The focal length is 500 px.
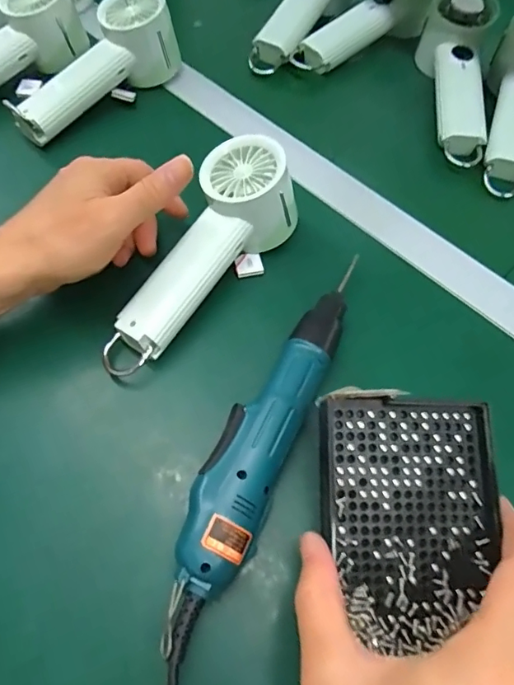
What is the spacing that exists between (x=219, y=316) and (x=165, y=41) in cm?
28.0

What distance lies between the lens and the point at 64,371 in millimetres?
363

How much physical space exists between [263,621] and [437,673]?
12.4 centimetres

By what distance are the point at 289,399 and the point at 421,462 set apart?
0.271 feet

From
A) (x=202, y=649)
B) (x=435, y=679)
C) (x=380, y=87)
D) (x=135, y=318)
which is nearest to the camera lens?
(x=435, y=679)

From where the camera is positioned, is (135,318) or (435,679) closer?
(435,679)

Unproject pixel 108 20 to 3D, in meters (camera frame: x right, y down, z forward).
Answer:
(-0.131, -0.284, 0.437)

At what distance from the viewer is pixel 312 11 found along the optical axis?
1.762 feet

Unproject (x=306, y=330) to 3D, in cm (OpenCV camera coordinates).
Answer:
(3.3, -0.8, 33.7)

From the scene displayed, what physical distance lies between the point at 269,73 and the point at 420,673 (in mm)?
525

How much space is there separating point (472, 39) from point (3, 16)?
1.447 feet

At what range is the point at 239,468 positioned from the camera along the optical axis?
0.29 m

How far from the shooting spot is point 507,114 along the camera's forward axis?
457 millimetres

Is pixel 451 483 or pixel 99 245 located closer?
pixel 451 483

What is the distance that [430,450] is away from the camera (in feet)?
0.90

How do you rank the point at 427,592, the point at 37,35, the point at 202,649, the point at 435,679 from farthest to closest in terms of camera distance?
the point at 37,35, the point at 202,649, the point at 427,592, the point at 435,679

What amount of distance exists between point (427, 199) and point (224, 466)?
0.33m

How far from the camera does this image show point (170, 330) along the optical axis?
34.4 cm

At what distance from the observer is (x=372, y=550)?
0.26m

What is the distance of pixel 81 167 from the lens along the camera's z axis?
12.75 inches

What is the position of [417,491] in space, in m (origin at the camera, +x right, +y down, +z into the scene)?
(0.085, 0.079, 0.268)

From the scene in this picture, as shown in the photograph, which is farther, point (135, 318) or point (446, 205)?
point (446, 205)

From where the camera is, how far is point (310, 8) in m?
0.53
